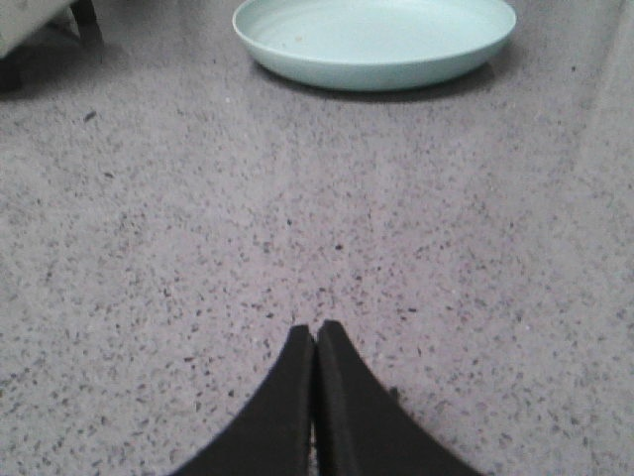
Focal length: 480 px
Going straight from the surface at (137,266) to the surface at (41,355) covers 4.6 cm.
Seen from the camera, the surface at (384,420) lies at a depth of 7.4 cm.
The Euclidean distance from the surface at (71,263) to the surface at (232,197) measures 7.3 cm.
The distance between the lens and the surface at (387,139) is 26.7 cm.
